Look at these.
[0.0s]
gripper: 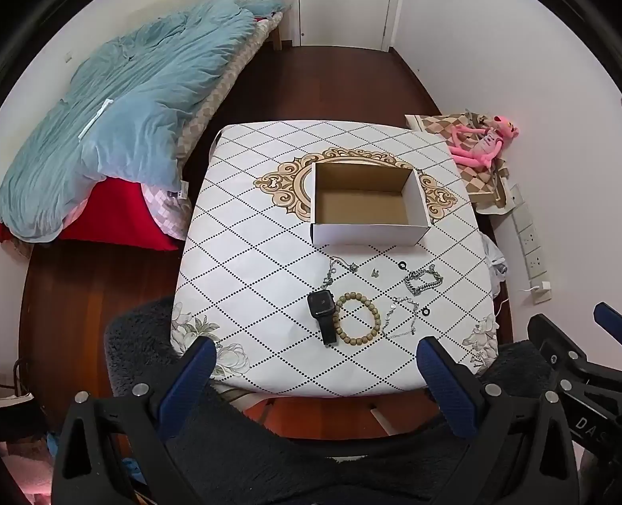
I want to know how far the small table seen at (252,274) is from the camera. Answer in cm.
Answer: 38.0cm.
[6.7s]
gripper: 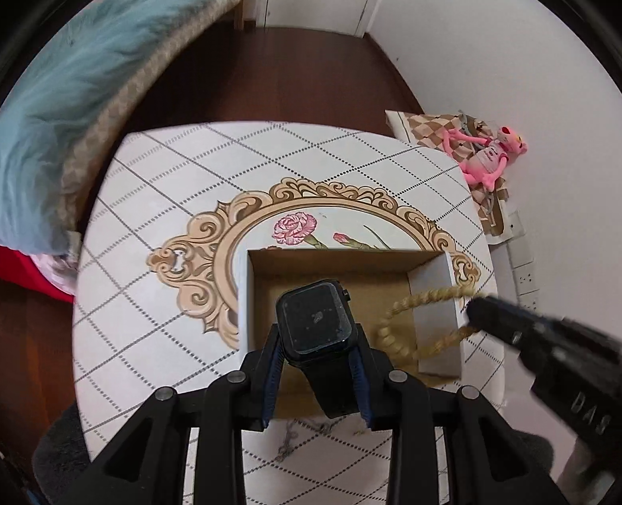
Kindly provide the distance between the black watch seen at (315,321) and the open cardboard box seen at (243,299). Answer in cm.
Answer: 7.2cm.
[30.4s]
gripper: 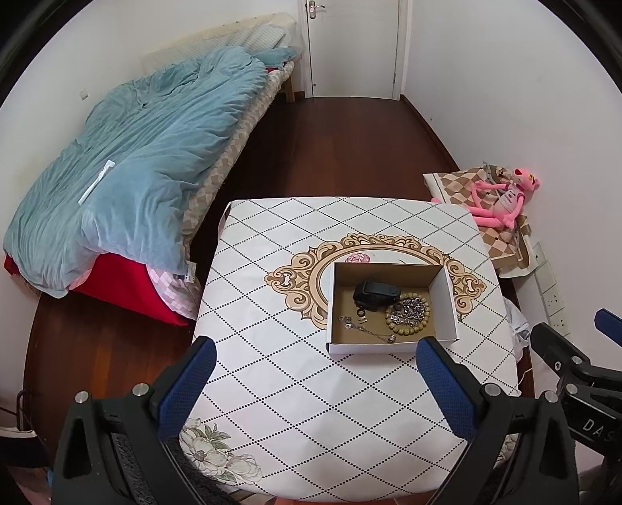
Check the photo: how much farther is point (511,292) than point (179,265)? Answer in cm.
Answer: 27.3cm.
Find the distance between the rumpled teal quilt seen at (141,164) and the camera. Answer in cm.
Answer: 42.0cm.
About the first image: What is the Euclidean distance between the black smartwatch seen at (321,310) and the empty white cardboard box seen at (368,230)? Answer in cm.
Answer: 13.4cm.
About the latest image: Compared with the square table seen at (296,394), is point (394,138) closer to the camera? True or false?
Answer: False.
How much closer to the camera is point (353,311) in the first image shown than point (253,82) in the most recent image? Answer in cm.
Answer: 53.6cm.
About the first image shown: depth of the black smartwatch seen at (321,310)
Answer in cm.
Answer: 31.1cm.
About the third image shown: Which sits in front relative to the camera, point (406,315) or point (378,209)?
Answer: Point (406,315).
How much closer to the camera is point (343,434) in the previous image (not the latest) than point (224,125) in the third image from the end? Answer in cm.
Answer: 99.7cm.
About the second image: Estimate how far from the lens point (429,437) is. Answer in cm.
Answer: 4.4cm.
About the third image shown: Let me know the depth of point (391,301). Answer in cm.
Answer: 34.1cm.
